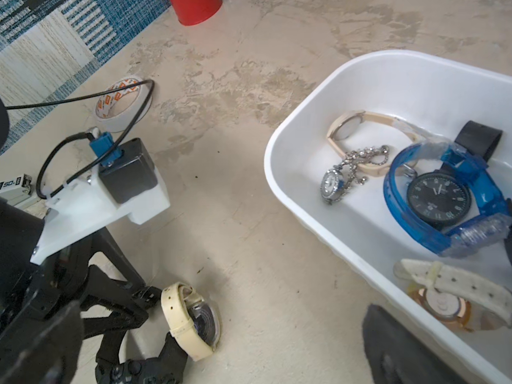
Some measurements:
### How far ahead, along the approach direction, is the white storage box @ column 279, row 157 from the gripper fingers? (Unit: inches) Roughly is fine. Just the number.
6

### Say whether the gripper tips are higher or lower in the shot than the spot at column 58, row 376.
higher

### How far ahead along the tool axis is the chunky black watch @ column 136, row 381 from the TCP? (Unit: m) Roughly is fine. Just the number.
0.05

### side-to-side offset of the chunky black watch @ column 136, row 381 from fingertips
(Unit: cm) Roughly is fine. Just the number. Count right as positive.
-6

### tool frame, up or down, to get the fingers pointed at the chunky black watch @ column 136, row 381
down

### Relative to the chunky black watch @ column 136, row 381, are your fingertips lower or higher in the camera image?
higher

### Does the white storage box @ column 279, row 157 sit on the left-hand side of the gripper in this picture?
no

